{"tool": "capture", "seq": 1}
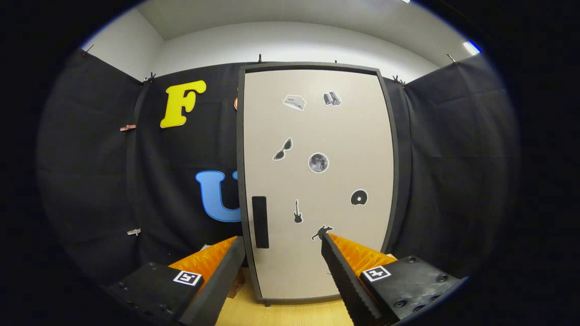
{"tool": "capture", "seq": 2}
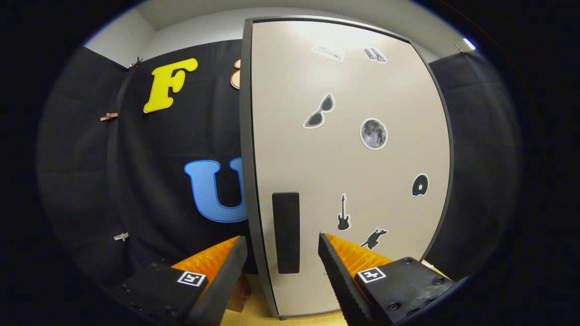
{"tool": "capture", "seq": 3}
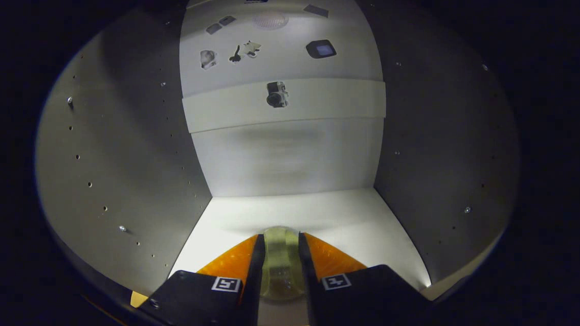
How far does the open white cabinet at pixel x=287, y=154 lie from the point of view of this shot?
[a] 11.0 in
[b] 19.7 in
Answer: a
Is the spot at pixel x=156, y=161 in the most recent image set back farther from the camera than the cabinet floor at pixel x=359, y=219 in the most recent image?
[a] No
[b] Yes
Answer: a
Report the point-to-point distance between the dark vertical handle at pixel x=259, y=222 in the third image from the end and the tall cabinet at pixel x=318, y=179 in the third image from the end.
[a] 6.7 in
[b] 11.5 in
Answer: a
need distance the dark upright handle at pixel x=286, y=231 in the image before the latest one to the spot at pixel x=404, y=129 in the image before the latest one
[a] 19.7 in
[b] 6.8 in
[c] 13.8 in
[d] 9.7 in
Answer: d
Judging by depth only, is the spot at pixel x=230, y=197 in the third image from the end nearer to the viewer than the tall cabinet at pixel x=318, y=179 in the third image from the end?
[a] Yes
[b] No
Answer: b
